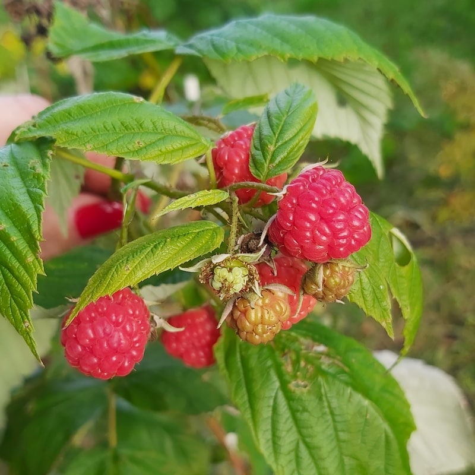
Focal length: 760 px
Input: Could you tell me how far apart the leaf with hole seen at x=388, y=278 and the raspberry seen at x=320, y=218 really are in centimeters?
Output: 2.7 centimetres
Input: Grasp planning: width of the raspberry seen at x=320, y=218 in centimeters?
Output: 1.8 centimetres
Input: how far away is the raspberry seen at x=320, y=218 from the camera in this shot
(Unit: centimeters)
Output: 13.4 centimetres
